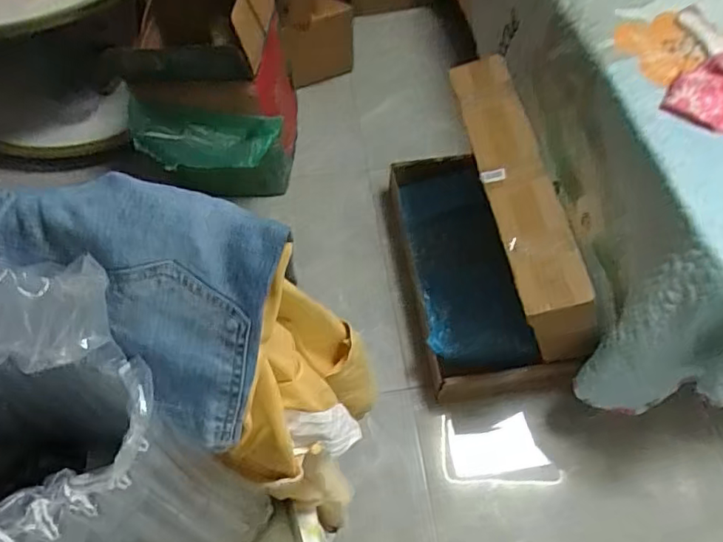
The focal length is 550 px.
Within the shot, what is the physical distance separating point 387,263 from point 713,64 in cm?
73.0

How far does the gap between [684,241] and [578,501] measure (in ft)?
1.857

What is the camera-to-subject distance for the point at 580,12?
0.971 meters

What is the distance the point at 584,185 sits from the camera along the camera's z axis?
1.047m

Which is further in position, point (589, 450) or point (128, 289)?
point (589, 450)

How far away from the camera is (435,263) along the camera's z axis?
1.247 m

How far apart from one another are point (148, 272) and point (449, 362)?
828 mm

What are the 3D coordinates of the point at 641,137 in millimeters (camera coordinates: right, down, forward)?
(437, -209, 860)

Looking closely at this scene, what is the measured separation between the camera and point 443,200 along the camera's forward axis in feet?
4.167

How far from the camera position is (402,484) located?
1.086m

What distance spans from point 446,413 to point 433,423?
0.110 feet

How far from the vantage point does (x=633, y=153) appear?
89.4 cm

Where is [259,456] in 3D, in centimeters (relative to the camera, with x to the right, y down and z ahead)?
(-9.2, 16.8, 49.6)

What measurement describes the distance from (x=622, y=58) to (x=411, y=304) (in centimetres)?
62.9

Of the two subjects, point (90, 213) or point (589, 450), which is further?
point (589, 450)

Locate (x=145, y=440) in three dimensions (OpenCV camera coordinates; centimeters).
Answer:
(-13.1, 10.3, 33.5)

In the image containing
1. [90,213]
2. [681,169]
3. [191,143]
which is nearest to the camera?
[90,213]

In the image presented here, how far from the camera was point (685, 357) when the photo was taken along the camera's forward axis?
88.2cm

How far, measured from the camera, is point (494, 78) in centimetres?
104.9

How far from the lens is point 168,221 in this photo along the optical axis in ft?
1.086

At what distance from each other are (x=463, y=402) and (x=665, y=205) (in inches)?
20.74

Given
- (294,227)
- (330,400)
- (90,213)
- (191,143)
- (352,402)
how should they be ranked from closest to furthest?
(90,213)
(330,400)
(352,402)
(191,143)
(294,227)

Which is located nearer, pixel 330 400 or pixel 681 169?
pixel 330 400
